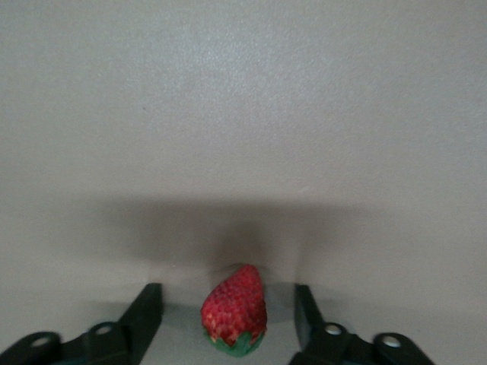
[request] Distance of the strawberry from the gripper fingertips, in centimetres? A rough figure will do. Digits only.
[reply] 4
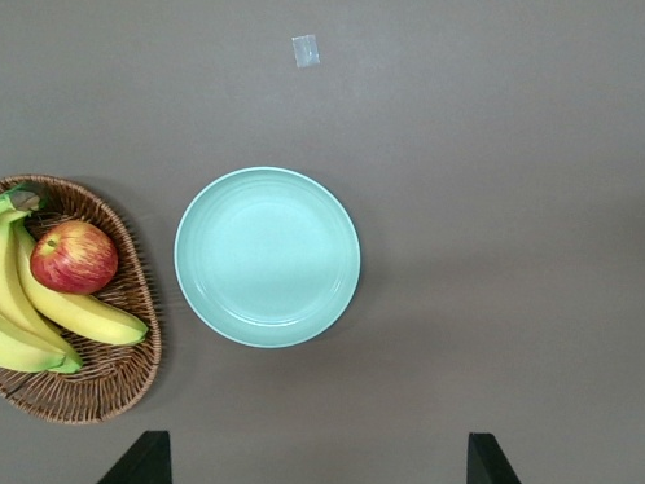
[request] Distance of the mint-green plate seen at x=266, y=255 from the gripper fingertips, in centimetres? A rough figure will do. Digits only.
[reply] 41
